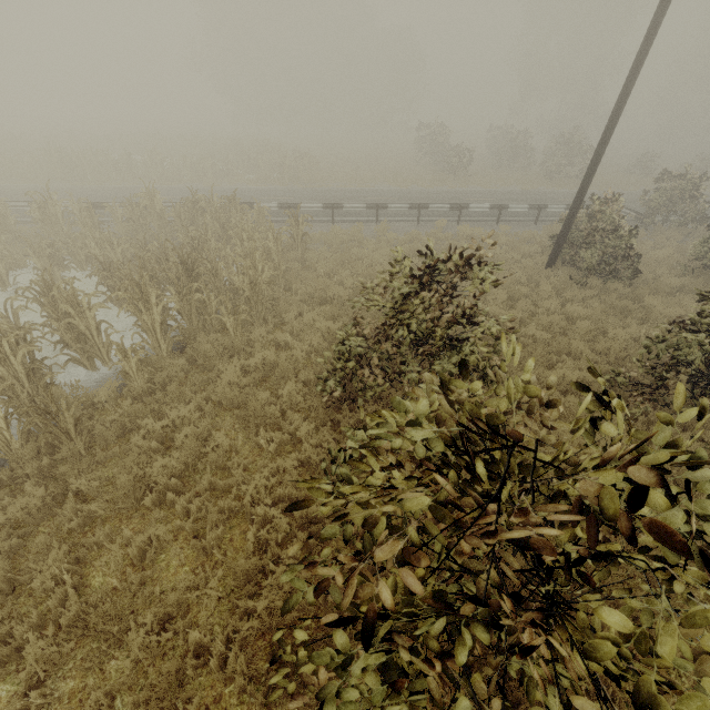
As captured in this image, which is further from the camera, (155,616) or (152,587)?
(152,587)

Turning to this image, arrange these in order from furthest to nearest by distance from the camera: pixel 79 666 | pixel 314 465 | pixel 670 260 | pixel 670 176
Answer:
pixel 670 176 → pixel 670 260 → pixel 314 465 → pixel 79 666

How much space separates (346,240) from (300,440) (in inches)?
397

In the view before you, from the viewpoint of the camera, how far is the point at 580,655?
6.55 ft

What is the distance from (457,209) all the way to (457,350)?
560 inches

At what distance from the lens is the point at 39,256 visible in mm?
10891

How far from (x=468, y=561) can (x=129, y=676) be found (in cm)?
398

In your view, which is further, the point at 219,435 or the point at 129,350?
the point at 129,350

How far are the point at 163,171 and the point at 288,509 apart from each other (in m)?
27.5

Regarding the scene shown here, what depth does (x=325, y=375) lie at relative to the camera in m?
6.19

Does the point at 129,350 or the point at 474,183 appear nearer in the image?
the point at 129,350

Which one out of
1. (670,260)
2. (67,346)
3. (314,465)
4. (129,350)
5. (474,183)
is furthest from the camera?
(474,183)

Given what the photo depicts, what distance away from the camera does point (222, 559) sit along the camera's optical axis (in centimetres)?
467

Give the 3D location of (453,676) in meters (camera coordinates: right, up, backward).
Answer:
(0.56, -1.84, -2.03)

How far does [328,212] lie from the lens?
57.5ft

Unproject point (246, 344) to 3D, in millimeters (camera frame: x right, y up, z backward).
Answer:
(-2514, 245, -8250)

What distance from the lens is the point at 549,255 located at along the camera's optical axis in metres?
12.5

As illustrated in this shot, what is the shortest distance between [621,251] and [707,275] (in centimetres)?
442

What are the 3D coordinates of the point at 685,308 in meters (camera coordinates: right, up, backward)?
(9.43, 1.32, -10.14)
